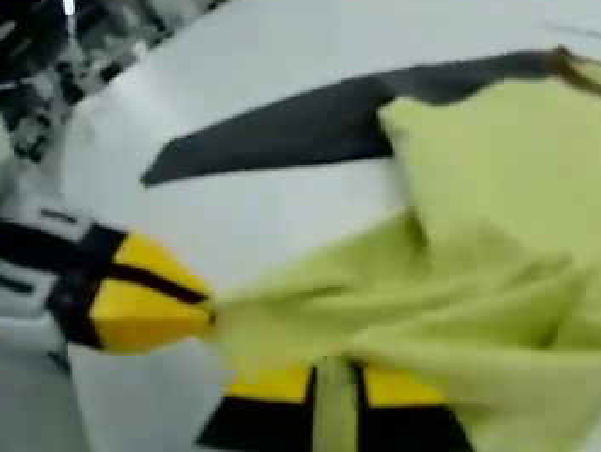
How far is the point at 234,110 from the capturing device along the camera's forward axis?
425 millimetres

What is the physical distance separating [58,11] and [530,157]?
19.093 ft

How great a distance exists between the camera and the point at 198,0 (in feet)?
15.064

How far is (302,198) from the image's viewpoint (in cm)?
25.8

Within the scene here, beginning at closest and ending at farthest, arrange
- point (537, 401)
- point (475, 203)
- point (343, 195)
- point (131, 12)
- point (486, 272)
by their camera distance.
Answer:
point (537, 401), point (486, 272), point (475, 203), point (343, 195), point (131, 12)

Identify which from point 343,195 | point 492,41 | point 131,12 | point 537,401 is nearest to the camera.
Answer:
point 537,401

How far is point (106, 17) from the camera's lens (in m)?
4.114

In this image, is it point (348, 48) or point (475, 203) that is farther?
point (348, 48)

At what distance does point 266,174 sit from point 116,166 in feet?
1.085

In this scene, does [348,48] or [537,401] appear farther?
[348,48]

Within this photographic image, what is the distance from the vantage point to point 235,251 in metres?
0.253

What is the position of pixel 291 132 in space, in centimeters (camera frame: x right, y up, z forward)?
(-0.8, 8.6, 32.3)

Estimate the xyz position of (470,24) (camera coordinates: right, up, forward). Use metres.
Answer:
(0.200, 0.237, 0.340)

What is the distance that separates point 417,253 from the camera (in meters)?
0.169

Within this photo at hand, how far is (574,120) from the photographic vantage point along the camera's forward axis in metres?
0.182

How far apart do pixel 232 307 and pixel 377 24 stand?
1.500 feet

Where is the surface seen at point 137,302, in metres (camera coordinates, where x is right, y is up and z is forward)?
(-0.065, -0.031, 0.129)

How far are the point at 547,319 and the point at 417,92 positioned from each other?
228 millimetres

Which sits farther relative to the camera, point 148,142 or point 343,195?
point 148,142

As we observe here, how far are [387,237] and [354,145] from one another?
11.6 centimetres

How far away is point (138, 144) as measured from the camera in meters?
0.519

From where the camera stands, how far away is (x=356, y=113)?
0.297 meters

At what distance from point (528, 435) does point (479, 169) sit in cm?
14.5
